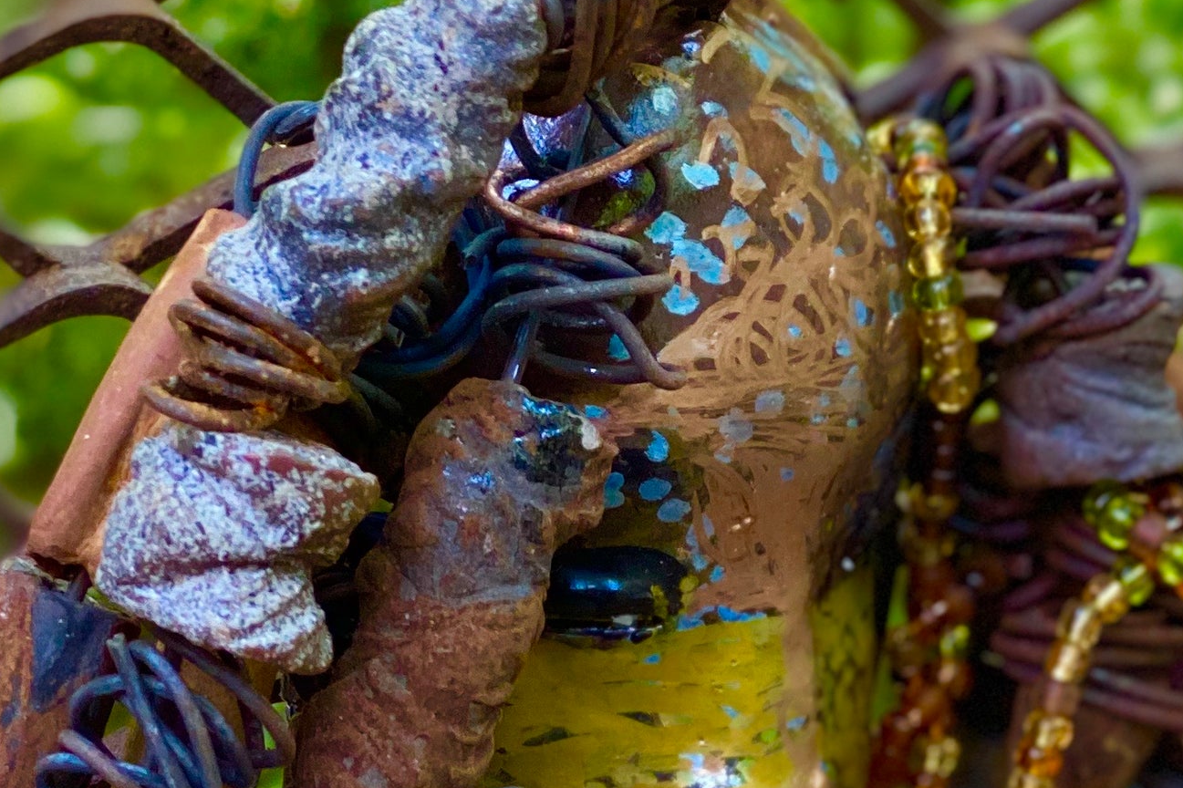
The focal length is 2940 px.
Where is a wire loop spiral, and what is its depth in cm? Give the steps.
Position in the image: (1042, 202)
Endpoints: (975, 57), (1100, 332)
Span in the image = √((1100 − 975)² + (332 − 57)²) = 302 px
Actual span ≈ 2.3 cm
Depth = focal length × actual span / span in the image = 2940 × 2.3 / 302 = 22.4 cm
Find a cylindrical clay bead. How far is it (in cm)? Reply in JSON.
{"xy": [435, 648], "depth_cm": 19.9}
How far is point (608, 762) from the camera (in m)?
0.22
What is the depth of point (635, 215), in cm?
20.6
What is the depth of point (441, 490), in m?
0.20
